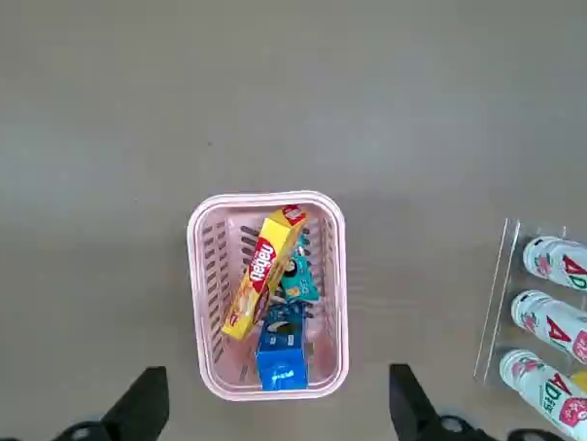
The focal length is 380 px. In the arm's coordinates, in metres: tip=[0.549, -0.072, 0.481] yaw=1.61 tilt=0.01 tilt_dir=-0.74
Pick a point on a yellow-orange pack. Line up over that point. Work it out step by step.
Yellow-orange pack: pixel (280, 231)
Spot straight below the gripper: (300, 234)
Gap right in the picture ≈ -0.024 m
Gap up in the picture ≈ 0.017 m
Picture right, in the arm's axes = (cos(yaw), sin(yaw)) = (cos(1.61), sin(1.61)) = (-0.039, 0.999)
Picture up, in the arm's axes = (-sin(yaw), cos(yaw)) = (-0.999, -0.039)
Move = gap right × picture right + gap up × picture up = -0.024 × (-0.039, 0.999) + 0.017 × (-0.999, -0.039) = (-0.016, -0.025) m
Goal = tip + move = (0.549, -0.072) + (-0.016, -0.025) = (0.533, -0.097) m
Length of the move = √((-0.016)² + (-0.025)²) = 0.030 m
Already lined up (within 0.02 m)? 0.030 ≥ 0.02, so no
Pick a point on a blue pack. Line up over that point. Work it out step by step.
Blue pack: pixel (280, 352)
Spot straight below the gripper: (300, 234)
Gap right in the picture ≈ -0.024 m
Gap up in the picture ≈ -0.131 m
Picture right, in the arm's axes = (cos(yaw), sin(yaw)) = (cos(1.61), sin(1.61)) = (-0.039, 0.999)
Picture up, in the arm's axes = (-sin(yaw), cos(yaw)) = (-0.999, -0.039)
Move = gap right × picture right + gap up × picture up = -0.024 × (-0.039, 0.999) + (-0.131) × (-0.999, -0.039) = (0.132, -0.019) m
Goal = tip + move = (0.549, -0.072) + (0.132, -0.019) = (0.681, -0.091) m
Length of the move = √(0.132² + (-0.019)²) = 0.133 m
Already lined up (within 0.02 m)? 0.133 ≥ 0.02, so no
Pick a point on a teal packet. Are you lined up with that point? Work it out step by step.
Teal packet: pixel (297, 284)
Spot straight below the gripper: (300, 234)
Gap right in the picture ≈ -0.005 m
Gap up in the picture ≈ -0.080 m
Picture right, in the arm's axes = (cos(yaw), sin(yaw)) = (cos(1.61), sin(1.61)) = (-0.039, 0.999)
Picture up, in the arm's axes = (-sin(yaw), cos(yaw)) = (-0.999, -0.039)
Move = gap right × picture right + gap up × picture up = -0.005 × (-0.039, 0.999) + (-0.080) × (-0.999, -0.039) = (0.080, -0.002) m
Goal = tip + move = (0.549, -0.072) + (0.080, -0.002) = (0.629, -0.074) m
Length of the move = √(0.080² + (-0.002)²) = 0.080 m
Lined up (within 0.02 m)? 0.080 ≥ 0.02, so no
